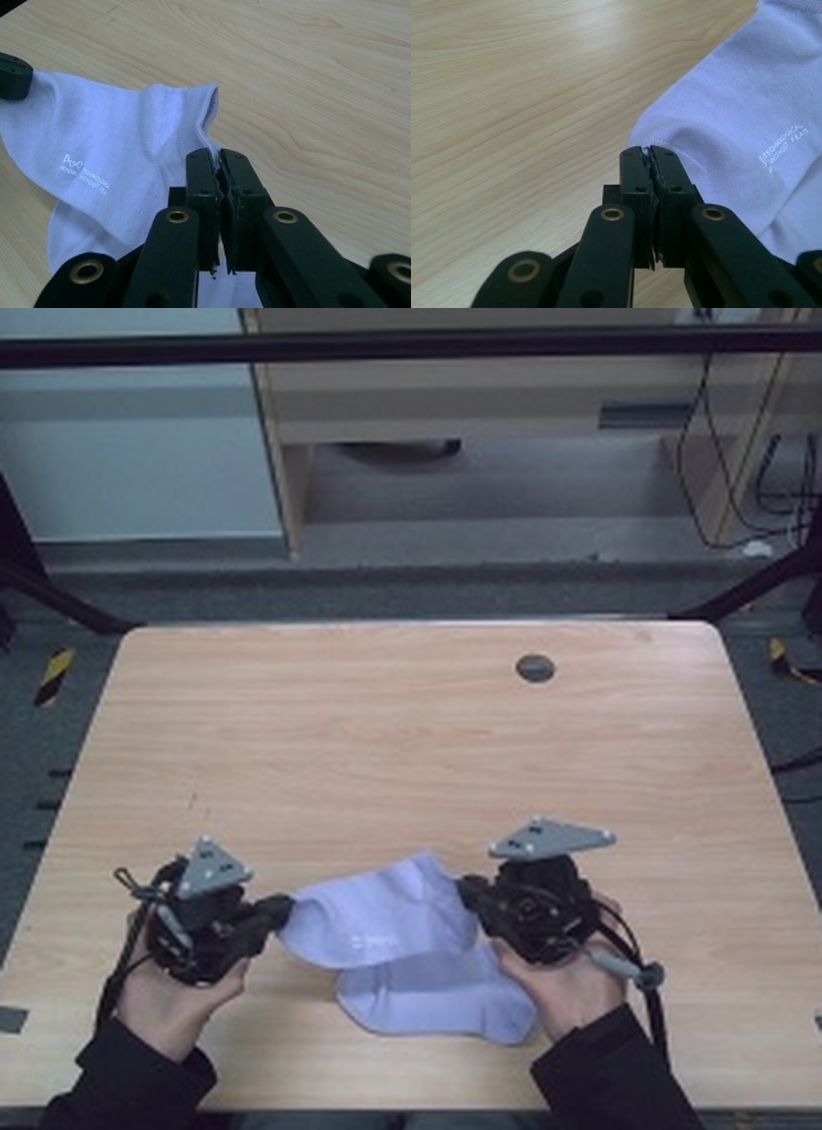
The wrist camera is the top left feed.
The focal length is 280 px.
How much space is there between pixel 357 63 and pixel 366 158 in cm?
10.6

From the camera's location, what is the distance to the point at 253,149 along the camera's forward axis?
231 mm

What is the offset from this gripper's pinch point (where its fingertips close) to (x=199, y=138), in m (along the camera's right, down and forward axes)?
(-0.005, -0.014, 0.020)

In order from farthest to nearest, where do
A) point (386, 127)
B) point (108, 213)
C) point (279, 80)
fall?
point (279, 80) → point (386, 127) → point (108, 213)

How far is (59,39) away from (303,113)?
1.013 ft

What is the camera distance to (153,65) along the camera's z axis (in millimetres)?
297

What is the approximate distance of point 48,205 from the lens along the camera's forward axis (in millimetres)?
221

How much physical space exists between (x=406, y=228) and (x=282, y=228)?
169mm

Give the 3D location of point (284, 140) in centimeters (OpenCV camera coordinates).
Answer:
(6.4, -1.1, 23.3)

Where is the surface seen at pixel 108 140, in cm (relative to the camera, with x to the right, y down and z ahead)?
(-6.2, -0.9, 17.5)

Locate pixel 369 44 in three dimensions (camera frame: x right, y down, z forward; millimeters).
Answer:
(161, -108, 283)

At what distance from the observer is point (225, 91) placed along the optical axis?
0.268 meters

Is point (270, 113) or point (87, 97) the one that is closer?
point (87, 97)

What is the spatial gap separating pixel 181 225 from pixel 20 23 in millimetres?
445

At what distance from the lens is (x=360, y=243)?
18.6cm

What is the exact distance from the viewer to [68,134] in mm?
177

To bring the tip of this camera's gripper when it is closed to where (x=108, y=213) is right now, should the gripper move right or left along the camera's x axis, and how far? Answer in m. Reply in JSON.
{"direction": "left", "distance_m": 0.058}

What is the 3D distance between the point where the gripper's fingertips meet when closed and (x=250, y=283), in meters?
0.100

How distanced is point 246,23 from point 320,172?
197mm

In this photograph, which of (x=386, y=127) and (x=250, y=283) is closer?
(x=250, y=283)

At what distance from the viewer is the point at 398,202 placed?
0.198 meters

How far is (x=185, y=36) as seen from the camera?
31.9 cm

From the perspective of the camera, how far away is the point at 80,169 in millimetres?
171

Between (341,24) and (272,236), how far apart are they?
1.017ft

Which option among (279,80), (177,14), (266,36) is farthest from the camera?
(177,14)

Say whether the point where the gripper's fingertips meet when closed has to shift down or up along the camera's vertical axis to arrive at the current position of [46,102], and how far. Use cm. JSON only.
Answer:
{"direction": "up", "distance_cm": 4.1}

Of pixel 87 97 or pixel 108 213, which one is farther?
pixel 87 97
